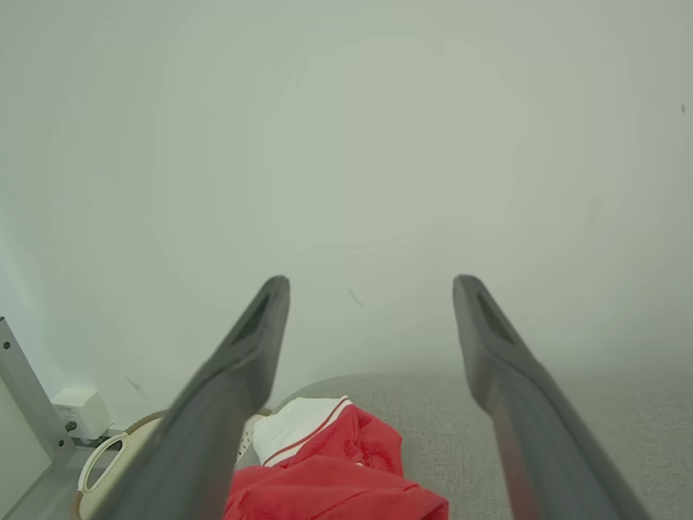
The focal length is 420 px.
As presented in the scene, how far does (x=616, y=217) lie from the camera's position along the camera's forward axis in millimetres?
441

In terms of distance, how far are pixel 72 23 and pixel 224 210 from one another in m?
0.28

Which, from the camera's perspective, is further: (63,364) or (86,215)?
(63,364)

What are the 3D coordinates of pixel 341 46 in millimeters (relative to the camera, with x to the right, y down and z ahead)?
(-5, -232, 447)

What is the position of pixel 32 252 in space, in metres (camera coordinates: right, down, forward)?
(-0.474, -0.012, 0.622)

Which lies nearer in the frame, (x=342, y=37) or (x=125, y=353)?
(x=342, y=37)

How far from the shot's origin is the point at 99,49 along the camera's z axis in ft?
1.65

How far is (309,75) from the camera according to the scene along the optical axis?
0.47m

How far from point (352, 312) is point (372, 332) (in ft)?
0.13

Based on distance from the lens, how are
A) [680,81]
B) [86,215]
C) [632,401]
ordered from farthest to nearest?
[86,215]
[680,81]
[632,401]

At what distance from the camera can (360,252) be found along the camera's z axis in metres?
0.52

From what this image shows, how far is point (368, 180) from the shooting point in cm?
48.8

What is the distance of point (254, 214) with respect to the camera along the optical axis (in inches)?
20.96

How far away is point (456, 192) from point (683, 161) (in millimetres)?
237

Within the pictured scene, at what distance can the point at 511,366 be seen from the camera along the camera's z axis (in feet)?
0.23

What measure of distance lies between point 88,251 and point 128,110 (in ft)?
0.71

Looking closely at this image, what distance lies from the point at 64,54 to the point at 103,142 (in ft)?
0.36

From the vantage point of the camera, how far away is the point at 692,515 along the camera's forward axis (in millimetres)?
229

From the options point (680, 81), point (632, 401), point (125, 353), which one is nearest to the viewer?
point (632, 401)

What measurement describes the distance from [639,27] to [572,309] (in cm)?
30.6

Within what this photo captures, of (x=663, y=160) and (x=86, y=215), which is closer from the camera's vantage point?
(x=663, y=160)

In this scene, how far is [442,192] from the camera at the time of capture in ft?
1.55

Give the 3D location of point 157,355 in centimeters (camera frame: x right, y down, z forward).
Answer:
(-29.7, 15.0, 64.2)
